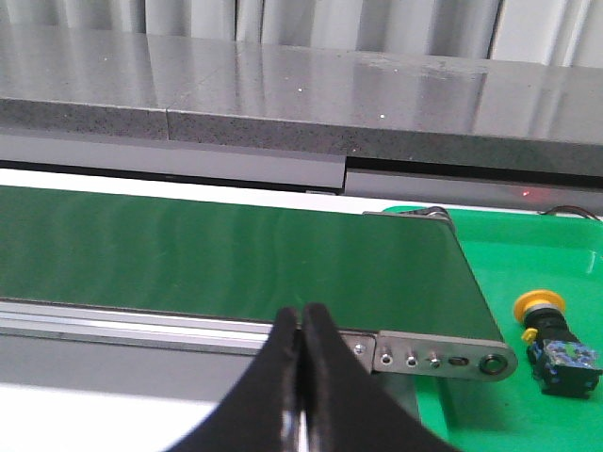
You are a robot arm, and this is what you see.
Forward gap along the tool axis between gripper tips and the green conveyor belt @ x=235, y=254? Give it in millimetres. Answer: 206 mm.
Forward gap along the tool axis between gripper tips and the button @ x=557, y=342? Give it in millimetres. Answer: 179 mm.
Forward gap along the tool axis between gripper tips and the green tray @ x=528, y=244? Give it in millimetres. Answer: 358 mm.
aim check on the green conveyor belt @ x=235, y=254, tolerance 40 mm
Answer yes or no. Answer: No.
Say whether the arm needs to shift left or right to align with the button @ x=557, y=342. Answer: Right.
Sideways, where's the green tray @ x=528, y=244 compared to the fingertips? Give it in millimetres. Answer: Right: 238 mm.
